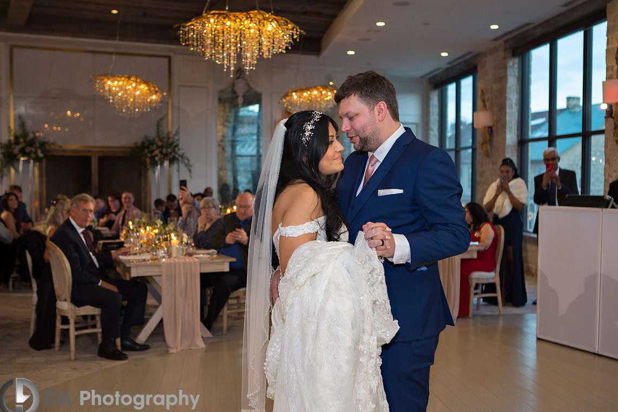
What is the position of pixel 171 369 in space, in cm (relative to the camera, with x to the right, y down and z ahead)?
(-118, 140, 465)

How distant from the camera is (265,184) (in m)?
2.66

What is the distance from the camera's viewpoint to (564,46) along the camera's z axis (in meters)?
8.96

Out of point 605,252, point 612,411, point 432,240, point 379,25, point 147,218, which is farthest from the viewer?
point 379,25

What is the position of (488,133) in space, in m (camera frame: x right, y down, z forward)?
(3.50, -1.41, 10.60)

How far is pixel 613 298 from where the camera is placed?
4.78 metres

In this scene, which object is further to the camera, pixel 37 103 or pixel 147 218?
pixel 37 103

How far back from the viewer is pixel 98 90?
11.1 m

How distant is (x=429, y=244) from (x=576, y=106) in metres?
7.87

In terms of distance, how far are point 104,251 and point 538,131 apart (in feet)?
25.0

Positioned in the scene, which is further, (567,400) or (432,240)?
(567,400)

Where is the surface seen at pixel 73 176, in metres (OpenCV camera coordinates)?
(-5.13, -0.64, 11.84)

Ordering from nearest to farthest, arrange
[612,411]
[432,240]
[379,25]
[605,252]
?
[432,240]
[612,411]
[605,252]
[379,25]

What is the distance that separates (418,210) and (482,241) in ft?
14.9

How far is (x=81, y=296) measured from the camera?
496cm

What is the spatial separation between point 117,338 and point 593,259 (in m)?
4.45

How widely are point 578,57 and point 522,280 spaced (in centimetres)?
395

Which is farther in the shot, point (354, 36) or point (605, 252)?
point (354, 36)

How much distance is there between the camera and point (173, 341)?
17.0 feet

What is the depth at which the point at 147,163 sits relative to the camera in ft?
39.0

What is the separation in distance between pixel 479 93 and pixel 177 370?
8569 mm

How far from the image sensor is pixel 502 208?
24.7 ft

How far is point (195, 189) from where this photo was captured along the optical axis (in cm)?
1246
